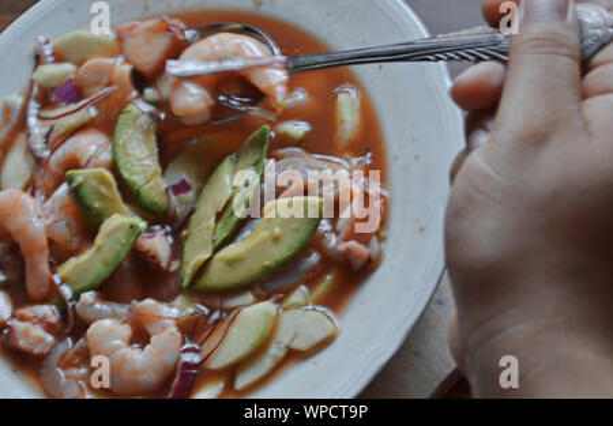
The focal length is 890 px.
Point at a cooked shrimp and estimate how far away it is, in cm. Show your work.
Position in the image: (203, 87)
Endpoints: (170, 98), (271, 53)
Span in pixels = sqrt((271 - 170)**2 + (98 - 53)**2) = 111 px
Real span ~ 4.3 cm
Depth = focal length * real span / span in pixels = 890 * 4.3 / 111 = 34.5 cm
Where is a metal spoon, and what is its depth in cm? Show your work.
Position in the image: (224, 98)
Endpoints: (132, 74), (279, 55)
Span in pixels = sqrt((279 - 132)**2 + (74 - 55)**2) = 148 px
Real span ~ 6.0 cm
Depth = focal length * real span / span in pixels = 890 * 6.0 / 148 = 36.1 cm
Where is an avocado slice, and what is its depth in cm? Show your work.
Position in the image: (206, 219)
Endpoints: (183, 286), (230, 155)
Span in pixels = sqrt((230 - 183)**2 + (286 - 155)**2) = 139 px
Real span ~ 5.3 cm
Depth = focal length * real span / span in pixels = 890 * 5.3 / 139 = 33.9 cm
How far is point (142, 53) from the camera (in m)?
0.364
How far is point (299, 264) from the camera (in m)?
0.333
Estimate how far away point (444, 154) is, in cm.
32.7
